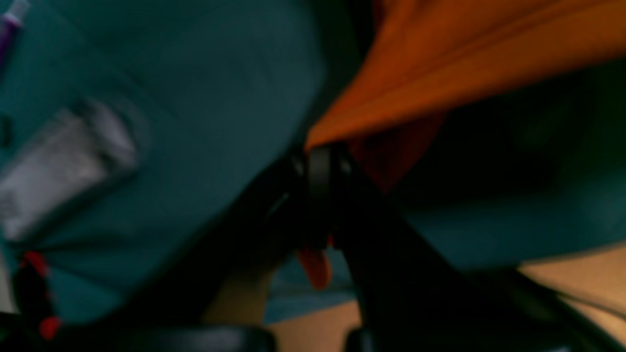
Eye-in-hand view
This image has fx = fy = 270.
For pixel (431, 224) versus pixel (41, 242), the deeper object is pixel (41, 242).
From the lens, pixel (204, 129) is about 17.3 centimeters away.
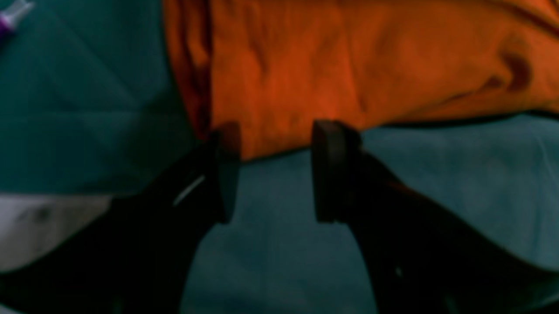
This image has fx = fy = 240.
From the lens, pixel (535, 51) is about 18.6 centimeters away.
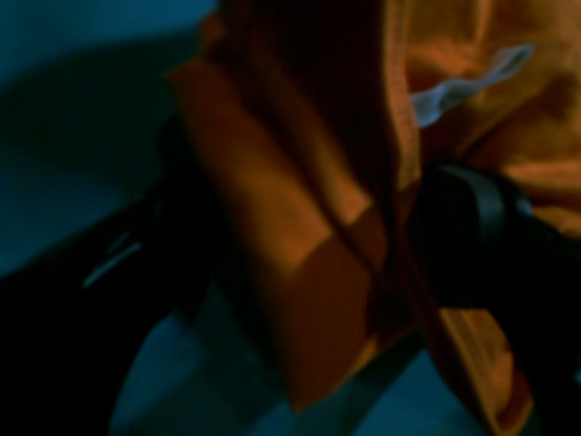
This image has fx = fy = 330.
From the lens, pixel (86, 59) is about 10.0 centimeters away.
